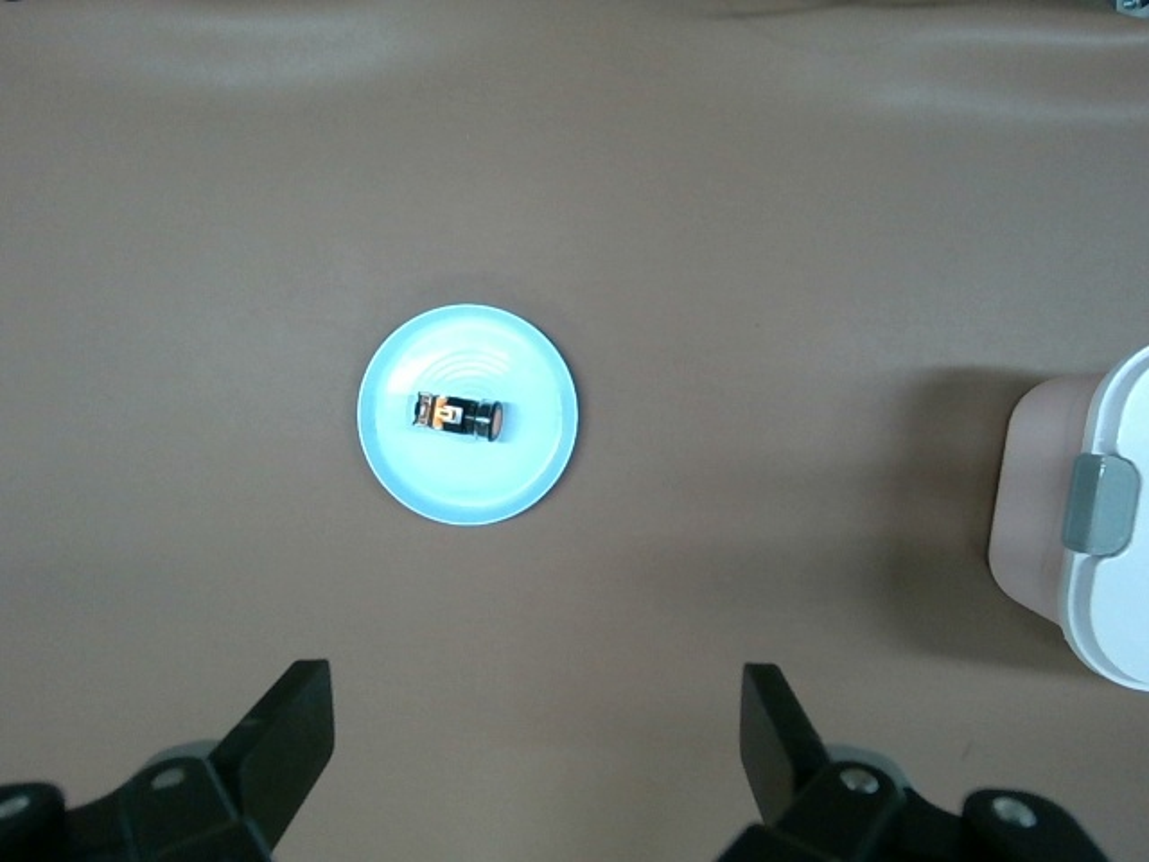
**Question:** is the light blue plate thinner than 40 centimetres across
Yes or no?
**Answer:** yes

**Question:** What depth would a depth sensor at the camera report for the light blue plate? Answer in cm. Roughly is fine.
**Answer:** 59 centimetres

